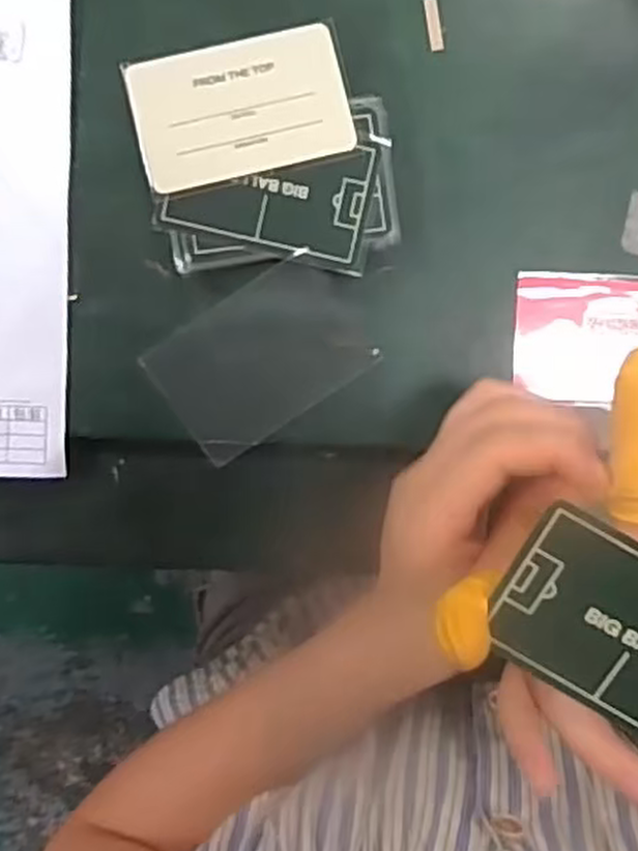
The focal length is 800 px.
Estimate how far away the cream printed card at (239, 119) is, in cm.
32.5
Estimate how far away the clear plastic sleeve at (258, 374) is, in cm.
34.3
